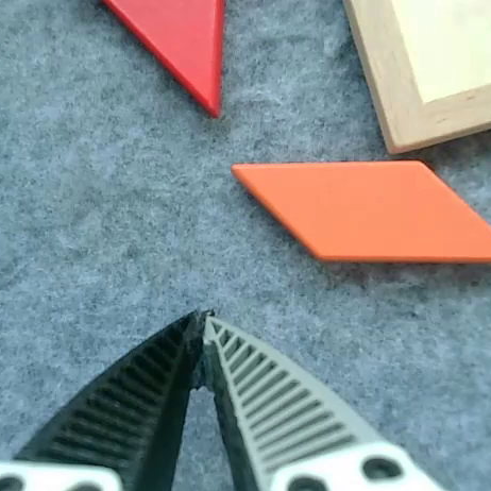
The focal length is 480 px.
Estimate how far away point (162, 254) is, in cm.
13.8
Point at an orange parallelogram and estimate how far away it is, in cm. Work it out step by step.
Pixel: (374, 213)
Edges: (376, 262), (377, 162)
Apparent span = sqrt((377 - 376)**2 + (262 - 162)**2) = 100 px
Actual span ~ 2.5 cm
Depth = focal length * actual span / apparent span = 480 * 2.5 / 100 = 12.0 cm
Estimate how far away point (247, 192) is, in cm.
13.5
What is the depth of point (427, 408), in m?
0.125
